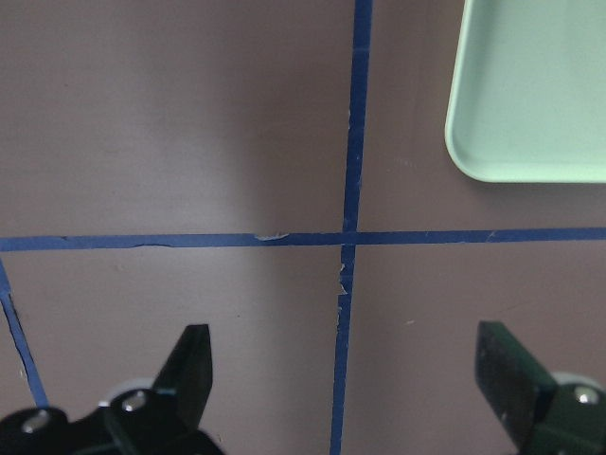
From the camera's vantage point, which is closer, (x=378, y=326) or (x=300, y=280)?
(x=300, y=280)

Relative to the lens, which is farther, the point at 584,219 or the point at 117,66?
the point at 584,219

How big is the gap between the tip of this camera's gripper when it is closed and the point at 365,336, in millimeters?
190

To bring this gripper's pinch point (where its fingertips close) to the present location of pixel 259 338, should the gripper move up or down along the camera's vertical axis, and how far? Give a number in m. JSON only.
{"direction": "down", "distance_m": 0.047}

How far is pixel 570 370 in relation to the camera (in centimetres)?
37.1

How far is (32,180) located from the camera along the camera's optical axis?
0.273 m

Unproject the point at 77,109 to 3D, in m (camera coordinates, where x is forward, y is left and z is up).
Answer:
(0.255, 0.135, 0.067)

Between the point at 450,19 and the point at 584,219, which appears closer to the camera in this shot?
the point at 450,19

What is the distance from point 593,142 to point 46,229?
1.167 ft

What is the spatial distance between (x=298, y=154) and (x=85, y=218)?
0.144 meters

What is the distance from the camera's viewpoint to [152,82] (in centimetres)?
25.1

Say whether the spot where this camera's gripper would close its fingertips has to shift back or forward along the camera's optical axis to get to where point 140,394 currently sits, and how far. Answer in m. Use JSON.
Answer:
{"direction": "back", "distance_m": 0.058}

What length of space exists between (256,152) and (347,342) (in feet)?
0.539

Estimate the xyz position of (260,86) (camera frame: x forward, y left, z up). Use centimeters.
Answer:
(25.6, 2.9, 8.0)

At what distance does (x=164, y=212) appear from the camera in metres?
0.287

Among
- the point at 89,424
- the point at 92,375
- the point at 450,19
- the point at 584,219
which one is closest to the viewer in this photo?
the point at 89,424

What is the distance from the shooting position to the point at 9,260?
0.295m

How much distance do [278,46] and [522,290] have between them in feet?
0.803

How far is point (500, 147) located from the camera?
0.278 m

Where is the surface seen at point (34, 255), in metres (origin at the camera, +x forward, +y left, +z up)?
(0.295, 0.184, -0.020)

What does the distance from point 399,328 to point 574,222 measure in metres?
0.145

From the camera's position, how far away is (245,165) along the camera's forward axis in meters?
0.276

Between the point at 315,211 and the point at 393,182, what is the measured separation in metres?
0.054

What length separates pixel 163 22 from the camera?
238 millimetres

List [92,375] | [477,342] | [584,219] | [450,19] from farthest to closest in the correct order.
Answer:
[92,375] → [584,219] → [450,19] → [477,342]

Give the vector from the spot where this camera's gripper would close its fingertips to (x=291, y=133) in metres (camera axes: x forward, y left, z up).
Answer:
(0.109, 0.023, 0.095)

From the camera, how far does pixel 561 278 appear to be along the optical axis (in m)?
0.328
